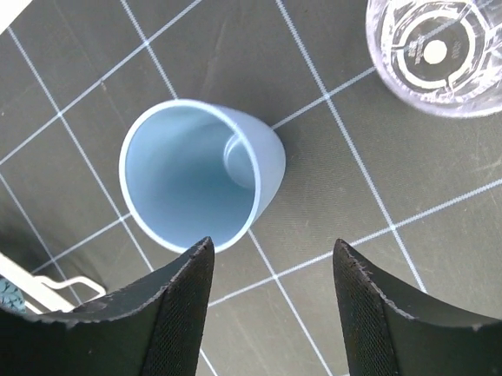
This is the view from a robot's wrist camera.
Q1. How far left or right of the fingertips is the light blue mug in inches?
A1. left 2.0 inches

Q2. Determine if the end effector, advanced 1.6 inches along its pointing direction, would still be short of the light blue mug.
A2. yep

